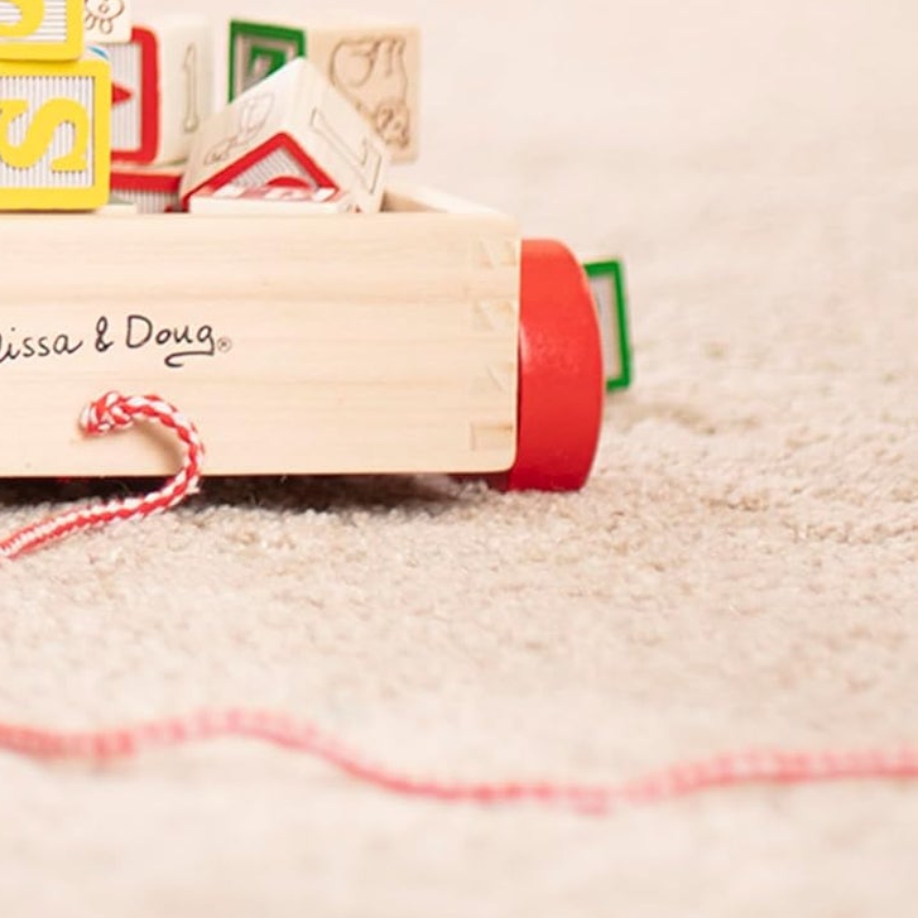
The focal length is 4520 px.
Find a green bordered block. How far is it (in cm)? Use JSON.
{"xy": [611, 320], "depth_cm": 125.7}
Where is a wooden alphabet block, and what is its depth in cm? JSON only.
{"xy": [291, 142], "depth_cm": 115.5}
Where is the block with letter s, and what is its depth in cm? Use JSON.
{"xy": [24, 134], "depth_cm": 113.9}
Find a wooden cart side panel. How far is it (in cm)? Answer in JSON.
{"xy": [85, 332], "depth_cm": 112.9}
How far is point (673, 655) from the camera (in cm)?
101.7
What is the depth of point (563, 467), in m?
1.152
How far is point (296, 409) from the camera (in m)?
1.137
